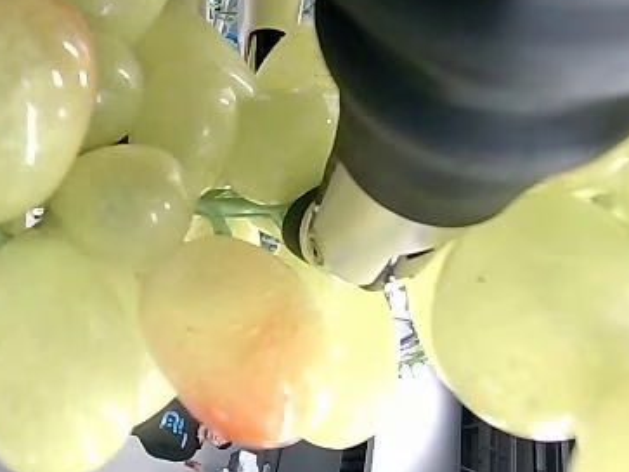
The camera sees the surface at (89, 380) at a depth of 8.6 cm.
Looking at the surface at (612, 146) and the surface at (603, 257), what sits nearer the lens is the surface at (612, 146).
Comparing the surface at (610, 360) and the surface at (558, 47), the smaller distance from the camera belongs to the surface at (558, 47).
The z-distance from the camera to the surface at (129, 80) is 8.7 cm.
